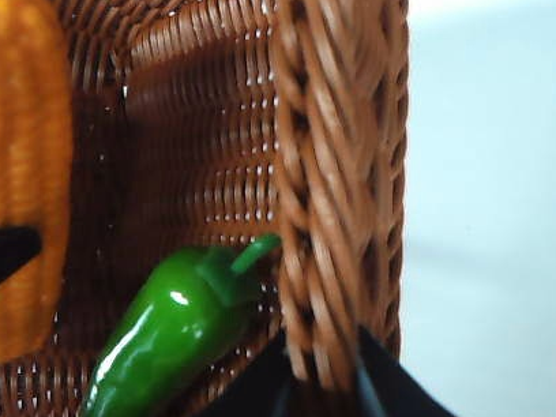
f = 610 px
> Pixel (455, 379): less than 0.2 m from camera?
No.
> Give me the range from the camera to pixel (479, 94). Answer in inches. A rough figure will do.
13 in.
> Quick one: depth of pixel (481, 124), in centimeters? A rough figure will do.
31 cm.
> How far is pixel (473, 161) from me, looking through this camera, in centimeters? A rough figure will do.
31 cm.
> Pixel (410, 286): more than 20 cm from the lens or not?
Yes.
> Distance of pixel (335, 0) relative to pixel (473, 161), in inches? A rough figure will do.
9 in.
